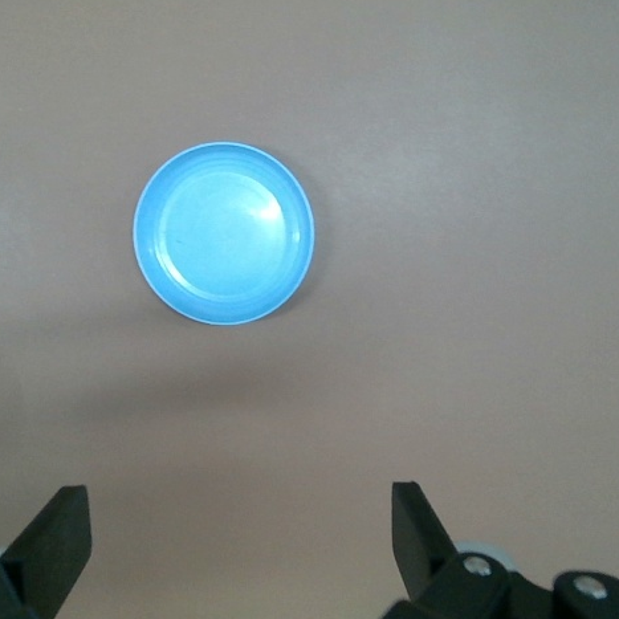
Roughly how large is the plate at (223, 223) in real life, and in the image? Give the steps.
Actual span ≈ 19.7 cm
Edges: (224, 142), (224, 324)
Span in the image = 324 - 142 = 182 px
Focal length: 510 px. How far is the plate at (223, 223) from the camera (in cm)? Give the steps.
Distance = focal length × actual span / span in the image = 510 × 19.7 / 182 = 55.2 cm
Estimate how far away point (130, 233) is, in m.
0.588
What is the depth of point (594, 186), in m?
0.549
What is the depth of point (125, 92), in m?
0.566
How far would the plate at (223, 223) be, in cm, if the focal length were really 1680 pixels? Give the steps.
Distance = focal length × actual span / span in the image = 1680 × 19.7 / 182 = 181.8 cm
